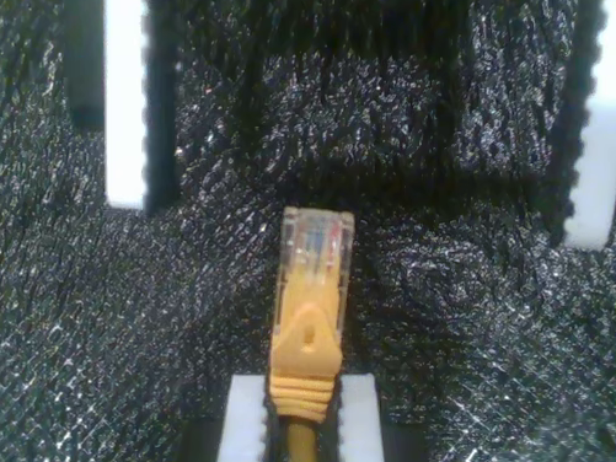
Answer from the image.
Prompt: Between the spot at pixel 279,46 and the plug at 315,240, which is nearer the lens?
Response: plug at 315,240

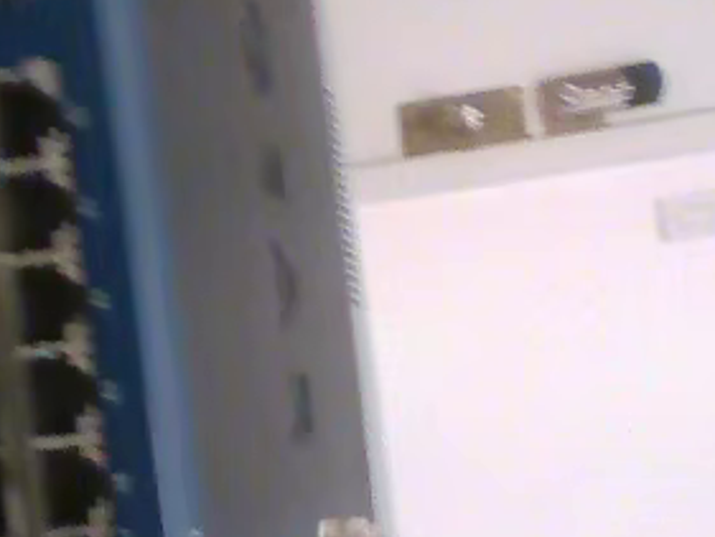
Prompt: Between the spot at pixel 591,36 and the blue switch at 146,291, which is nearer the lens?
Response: blue switch at 146,291

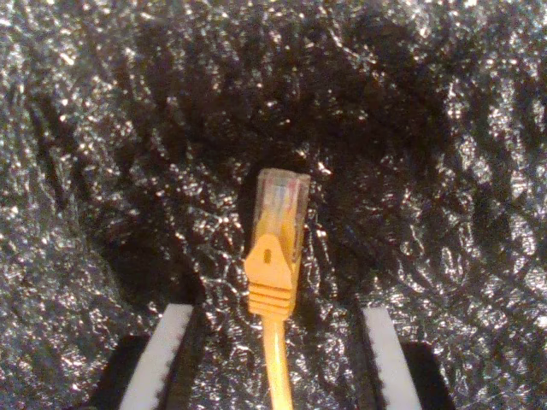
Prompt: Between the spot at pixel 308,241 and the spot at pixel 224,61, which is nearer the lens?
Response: spot at pixel 224,61

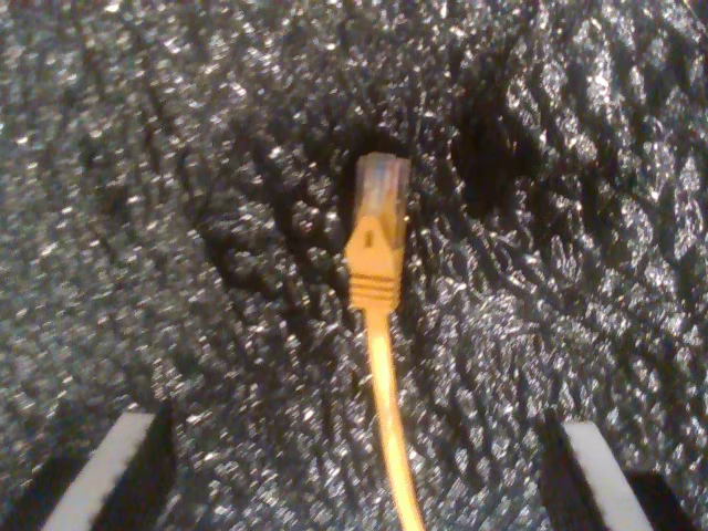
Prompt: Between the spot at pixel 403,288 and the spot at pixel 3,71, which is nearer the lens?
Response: spot at pixel 3,71

